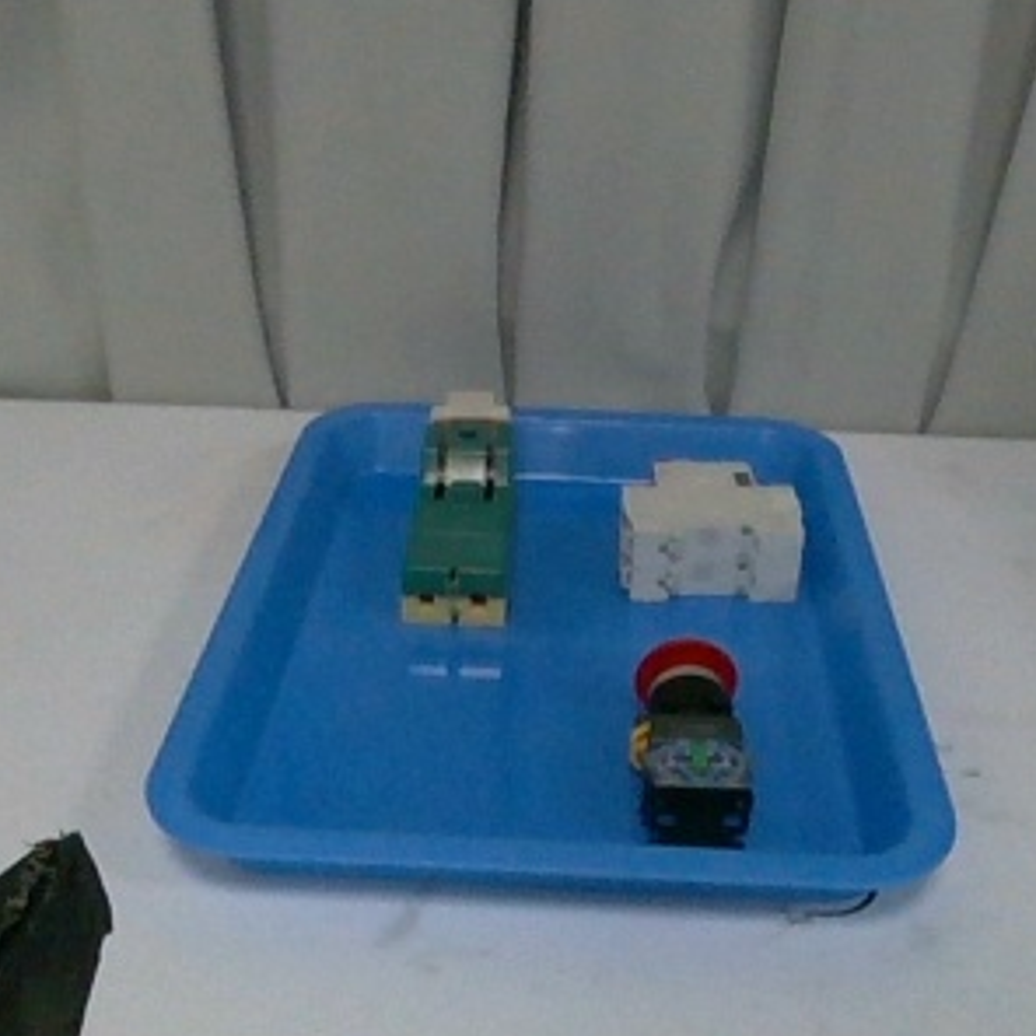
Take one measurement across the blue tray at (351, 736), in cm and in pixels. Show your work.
Real span: about 26.1 cm
Edge pixels: (211, 635), (903, 665)
Span in pixels = sqrt((903 - 211)^2 + (665 - 635)^2) = 693 px
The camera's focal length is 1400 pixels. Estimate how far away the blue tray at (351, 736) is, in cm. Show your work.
Distance = focal length * real span / span in pixels = 1400 * 26.1 / 693 = 52.7 cm
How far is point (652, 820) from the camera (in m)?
0.467
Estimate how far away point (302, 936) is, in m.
0.446
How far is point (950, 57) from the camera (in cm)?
63.1
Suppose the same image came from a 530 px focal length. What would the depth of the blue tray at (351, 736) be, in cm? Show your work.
Distance = focal length * real span / span in pixels = 530 * 26.1 / 693 = 20.0 cm
